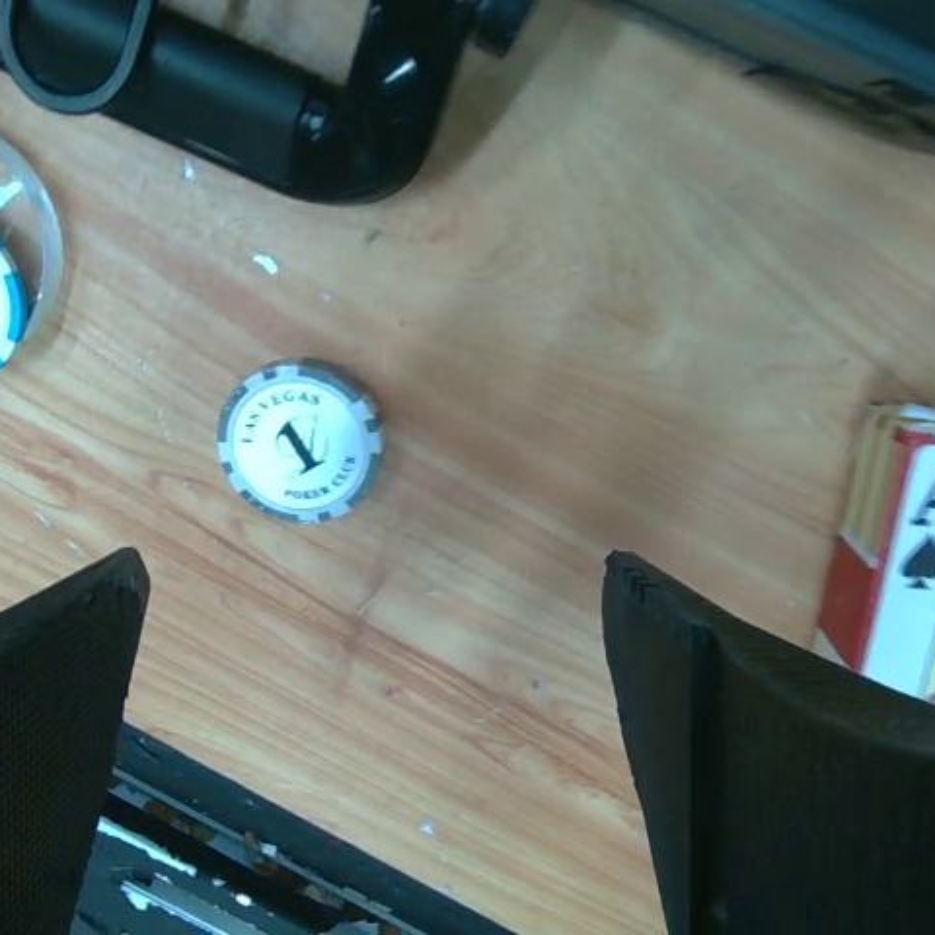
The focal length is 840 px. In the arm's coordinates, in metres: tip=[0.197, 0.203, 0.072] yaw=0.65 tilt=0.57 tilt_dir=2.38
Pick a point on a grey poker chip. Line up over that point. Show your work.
Grey poker chip: pixel (299, 433)
Spot straight below the gripper: (410, 470)
Error right in the picture ~ -0.025 m
Error up in the picture ~ 0.012 m
Picture right, in the arm's axes = (cos(yaw), sin(yaw)) = (cos(0.65), sin(0.65)) = (0.796, 0.605)
Picture up, in the arm's axes = (-sin(yaw), cos(yaw)) = (-0.605, 0.796)
Move = error right * picture right + error up * picture up = -0.025 * (0.796, 0.605) + 0.012 * (-0.605, 0.796) = (-0.027, -0.006) m
Goal = tip + move = (0.197, 0.203) + (-0.027, -0.006) = (0.170, 0.197) m
Length of the move = sqrt((-0.027)**2 + (-0.006)**2) = 0.028 m
Already lined up (within 0.02 m)? 0.028 >= 0.02, so no
